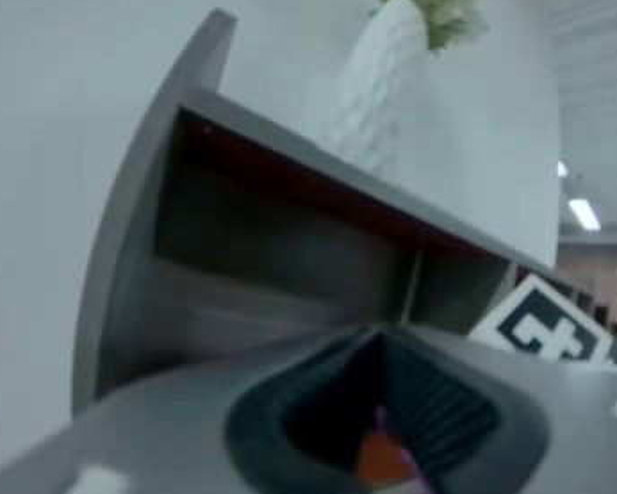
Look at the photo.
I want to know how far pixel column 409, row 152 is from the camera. 32.3 cm
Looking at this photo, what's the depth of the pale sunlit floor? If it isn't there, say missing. missing
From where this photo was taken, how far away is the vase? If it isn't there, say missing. 15.7 cm
